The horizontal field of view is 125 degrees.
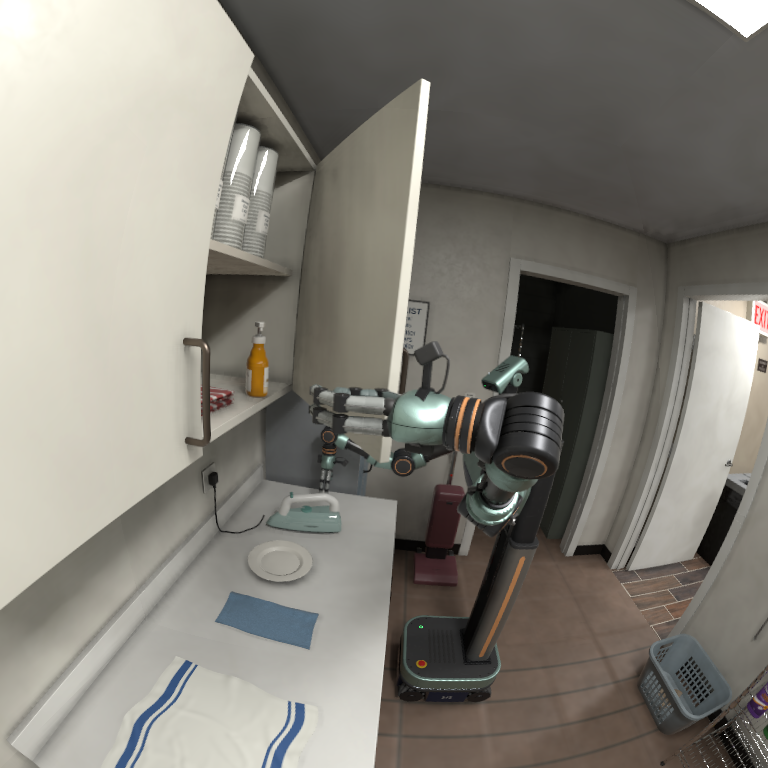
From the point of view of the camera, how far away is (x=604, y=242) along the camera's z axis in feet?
6.365

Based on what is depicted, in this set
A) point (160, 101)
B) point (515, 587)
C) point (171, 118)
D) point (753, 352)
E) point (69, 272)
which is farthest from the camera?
point (753, 352)

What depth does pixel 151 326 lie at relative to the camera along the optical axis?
1.033 feet

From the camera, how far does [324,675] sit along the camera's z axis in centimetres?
60.7

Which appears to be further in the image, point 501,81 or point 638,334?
point 638,334

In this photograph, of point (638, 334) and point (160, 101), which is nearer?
point (160, 101)

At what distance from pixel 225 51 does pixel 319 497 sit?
1.253 metres

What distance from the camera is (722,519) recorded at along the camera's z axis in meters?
1.922

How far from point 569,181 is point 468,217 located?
686 mm

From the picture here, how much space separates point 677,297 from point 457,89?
2.040 meters

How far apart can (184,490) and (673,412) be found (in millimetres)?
2807

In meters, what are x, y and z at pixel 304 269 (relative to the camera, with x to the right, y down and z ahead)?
(-0.201, -0.289, 0.839)

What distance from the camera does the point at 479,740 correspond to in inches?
36.70

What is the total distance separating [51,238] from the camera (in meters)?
0.162

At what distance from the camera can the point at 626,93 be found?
0.676m

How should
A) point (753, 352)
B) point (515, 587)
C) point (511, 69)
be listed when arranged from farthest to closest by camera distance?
point (753, 352) → point (515, 587) → point (511, 69)

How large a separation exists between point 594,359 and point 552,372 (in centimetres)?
76.2

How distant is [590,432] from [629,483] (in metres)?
0.540

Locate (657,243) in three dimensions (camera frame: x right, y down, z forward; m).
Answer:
(2.020, -1.038, 1.892)

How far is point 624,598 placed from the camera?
1.786 m

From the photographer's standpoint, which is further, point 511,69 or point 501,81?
point 501,81

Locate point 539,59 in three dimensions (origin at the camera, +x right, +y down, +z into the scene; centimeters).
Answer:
(48.0, -100.2, 67.5)

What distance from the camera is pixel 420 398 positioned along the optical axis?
14.11 inches
